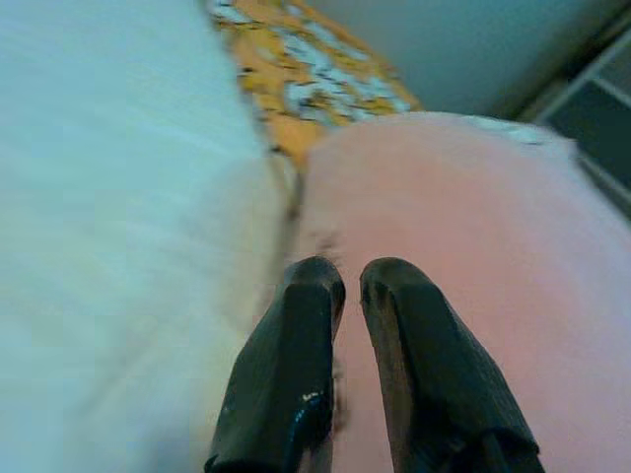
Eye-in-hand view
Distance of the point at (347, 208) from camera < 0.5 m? Yes
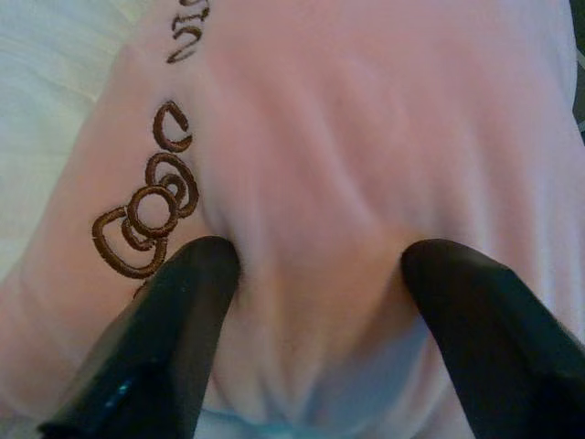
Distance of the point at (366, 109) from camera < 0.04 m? No
